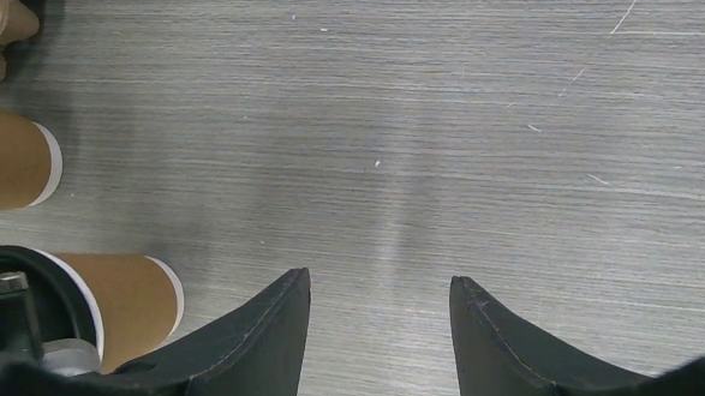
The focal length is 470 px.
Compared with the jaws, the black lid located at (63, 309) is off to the left.
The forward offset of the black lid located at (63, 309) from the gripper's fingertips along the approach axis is 27mm.
